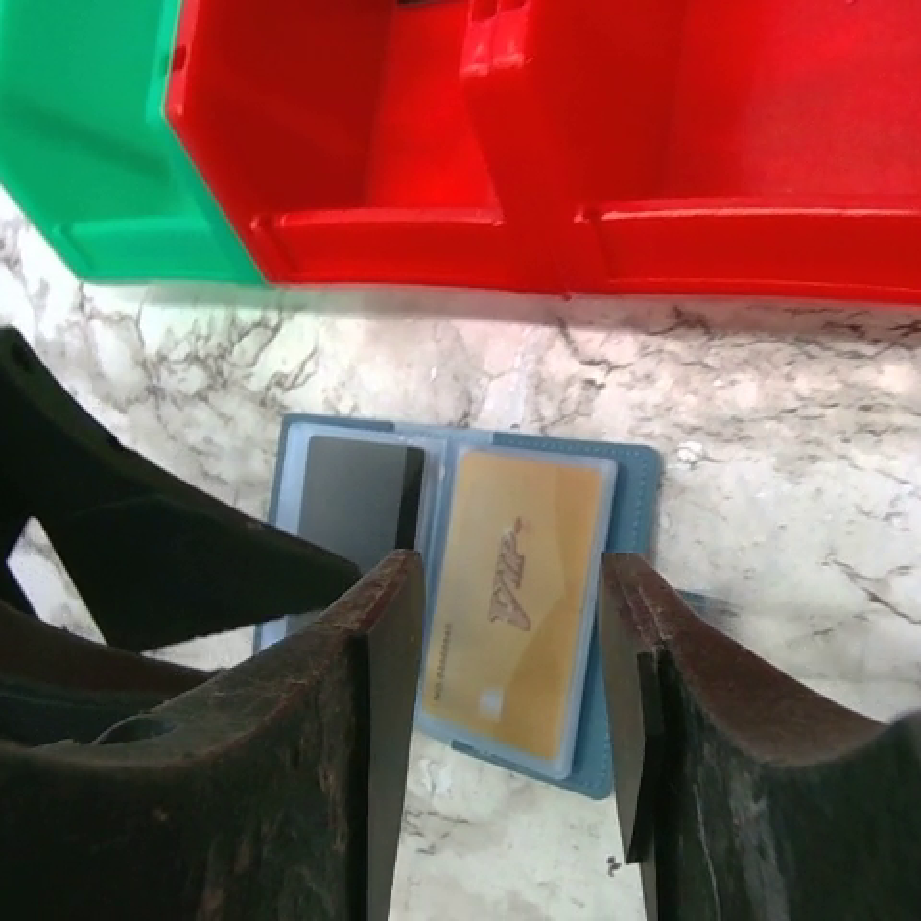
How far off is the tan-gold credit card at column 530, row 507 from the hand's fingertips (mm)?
Approx. 106 mm
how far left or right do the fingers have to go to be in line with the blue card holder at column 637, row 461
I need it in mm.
Right by 33 mm
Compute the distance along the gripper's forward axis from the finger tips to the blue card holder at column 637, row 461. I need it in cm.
Approx. 7.6 cm
